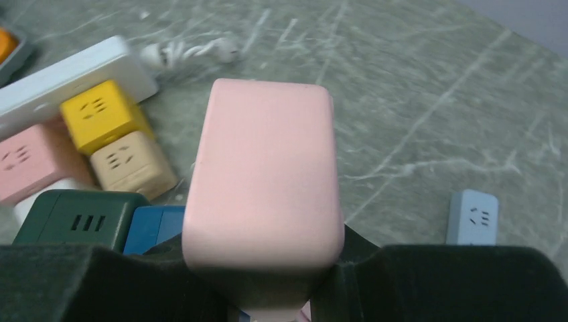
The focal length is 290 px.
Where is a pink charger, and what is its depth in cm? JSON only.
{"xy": [263, 233], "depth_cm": 5.8}
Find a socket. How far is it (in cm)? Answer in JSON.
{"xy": [34, 95], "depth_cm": 28.0}
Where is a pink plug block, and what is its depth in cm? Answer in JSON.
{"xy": [40, 157], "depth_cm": 28.1}
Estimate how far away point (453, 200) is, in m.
0.36
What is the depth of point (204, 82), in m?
0.38
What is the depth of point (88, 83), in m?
0.30
